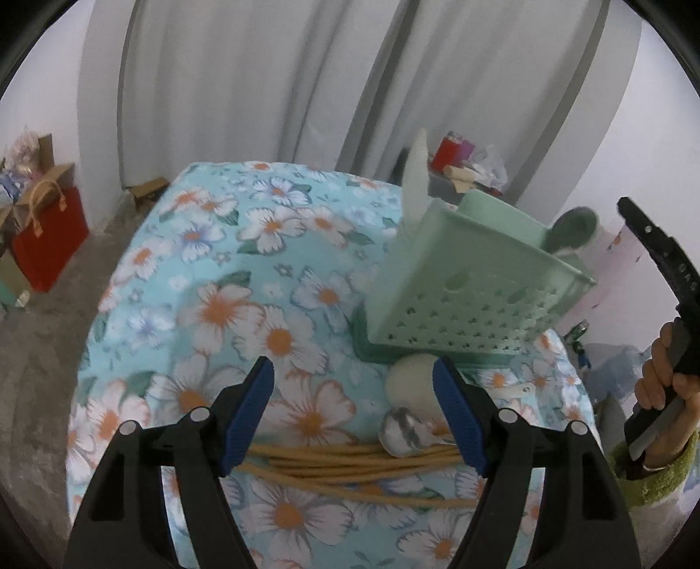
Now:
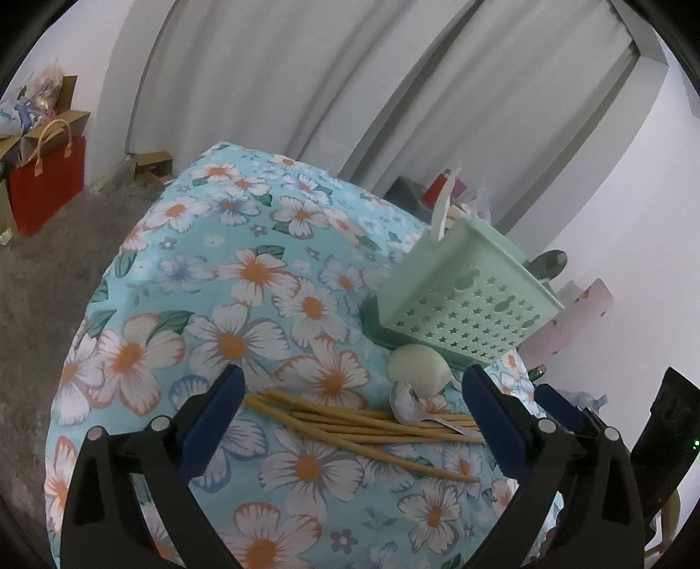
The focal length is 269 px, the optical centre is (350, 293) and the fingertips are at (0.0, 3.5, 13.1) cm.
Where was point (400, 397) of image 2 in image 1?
[393, 427]
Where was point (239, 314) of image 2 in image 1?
[198, 366]
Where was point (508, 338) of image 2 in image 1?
[532, 326]
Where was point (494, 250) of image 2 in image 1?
[486, 234]
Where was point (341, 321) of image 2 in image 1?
[316, 348]
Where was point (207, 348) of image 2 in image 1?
[169, 408]
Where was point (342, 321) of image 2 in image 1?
[319, 348]
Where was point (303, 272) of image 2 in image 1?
[273, 296]
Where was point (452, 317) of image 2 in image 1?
[454, 319]
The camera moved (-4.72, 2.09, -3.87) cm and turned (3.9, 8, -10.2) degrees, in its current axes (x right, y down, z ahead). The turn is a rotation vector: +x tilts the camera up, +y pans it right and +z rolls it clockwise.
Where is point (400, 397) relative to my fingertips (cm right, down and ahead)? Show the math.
In image 1: (393, 427)
Lens distortion: large, but it has little effect on this depth
With the camera's turn undone = (393, 427) rotated by (-3.9, -8, 10.2) degrees = (329, 452)
Parallax in x = 329 - 400 = -71 px
Pixels from centre = 329 - 350 = -21 px
Depth = (focal length * move right - pixels from centre * move ahead) / parallax = (269 * (-4.72) - (-21) * (-3.87)) / (-71) = (-1269.68 - 81.27) / (-71) = -1350.95 / (-71) = 19.0 cm
Right of the camera ≈ 3.8 cm
Down from the camera ≈ 7.8 cm
Offset = (right, down, depth) - fingertips = (3.8, 7.8, 19.0) - (0.0, 3.5, 13.1) = (3.8, 4.3, 5.9) cm
Would closing now pinch that exact spot? no
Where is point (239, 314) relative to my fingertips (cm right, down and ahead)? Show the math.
In image 1: (198, 366)
Lens distortion: too large to triangulate
Estimated depth ≈ 16.3 cm
Right of the camera ≈ -7.2 cm
Down from the camera ≈ 1.4 cm
Offset = (right, down, depth) - fingertips = (-7.2, 1.4, 16.3) - (0.0, 3.5, 13.1) = (-7.2, -2.1, 3.2) cm
Would closing now pinch that exact spot? no
